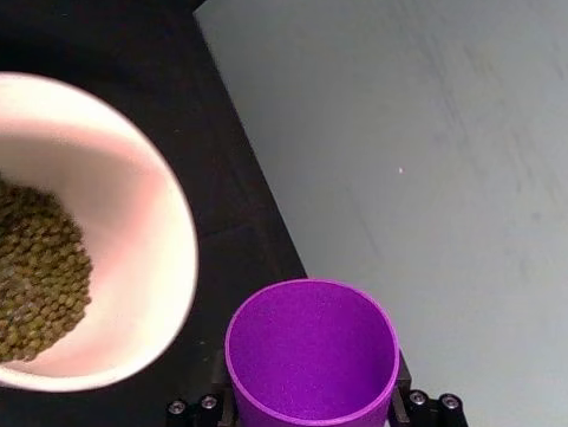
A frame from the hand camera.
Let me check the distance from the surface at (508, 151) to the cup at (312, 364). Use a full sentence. In the real scene, the surface at (508, 151) and the cup at (312, 364) are separated by 0.547 meters, point to point.
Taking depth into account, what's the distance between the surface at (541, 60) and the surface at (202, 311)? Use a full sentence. The vector from the surface at (541, 60) to the surface at (202, 311) has a length of 0.525 meters.
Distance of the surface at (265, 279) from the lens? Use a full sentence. The camera sees the surface at (265, 279) at a depth of 0.398 meters.
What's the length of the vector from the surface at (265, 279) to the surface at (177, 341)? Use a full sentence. Measured in 3D, the distance from the surface at (265, 279) to the surface at (177, 341) is 0.109 meters.
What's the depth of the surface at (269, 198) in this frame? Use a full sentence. Along the camera's viewing axis, the surface at (269, 198) is 0.446 meters out.
